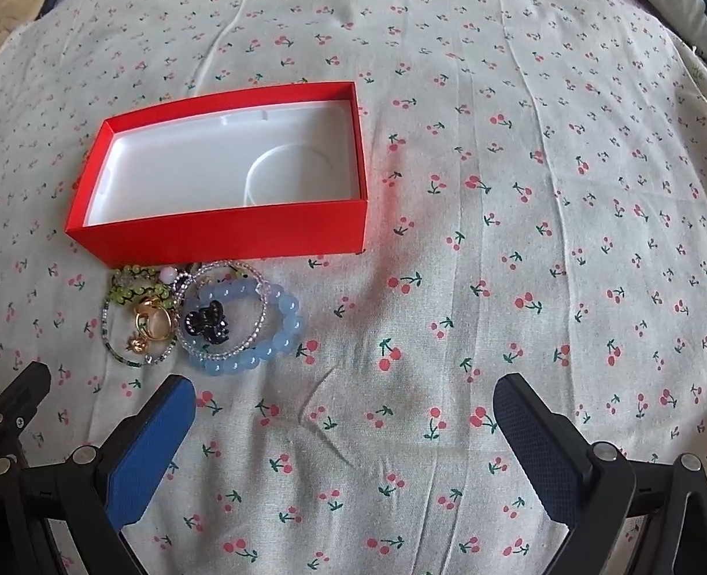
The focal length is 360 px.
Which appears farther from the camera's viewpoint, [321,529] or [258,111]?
[258,111]

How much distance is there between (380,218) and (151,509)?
0.235m

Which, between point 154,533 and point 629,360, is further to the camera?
point 629,360

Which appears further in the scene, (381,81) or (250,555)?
(381,81)

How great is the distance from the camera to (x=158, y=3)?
29.5cm

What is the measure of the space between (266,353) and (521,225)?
0.183 metres

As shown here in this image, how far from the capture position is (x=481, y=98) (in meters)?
0.253

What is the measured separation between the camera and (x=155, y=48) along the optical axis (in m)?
0.279

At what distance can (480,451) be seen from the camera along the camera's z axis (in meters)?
0.169

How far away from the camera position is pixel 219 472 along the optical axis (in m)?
0.164

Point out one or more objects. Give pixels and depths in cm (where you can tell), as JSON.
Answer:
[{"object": "black charm", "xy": [208, 324], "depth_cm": 19.2}, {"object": "soft cherry-print sheet", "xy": [474, 173], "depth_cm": 23.2}, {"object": "blue bracelet", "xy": [290, 323]}]

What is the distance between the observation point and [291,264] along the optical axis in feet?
0.709

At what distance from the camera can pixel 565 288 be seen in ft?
0.667

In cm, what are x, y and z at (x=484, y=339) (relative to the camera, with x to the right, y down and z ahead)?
(7.7, 3.1, 19.7)

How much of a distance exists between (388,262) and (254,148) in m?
0.109

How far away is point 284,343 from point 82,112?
33.4 centimetres

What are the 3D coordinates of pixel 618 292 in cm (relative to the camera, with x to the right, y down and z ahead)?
(19.0, 0.5, 20.3)

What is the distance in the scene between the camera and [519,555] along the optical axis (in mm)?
144
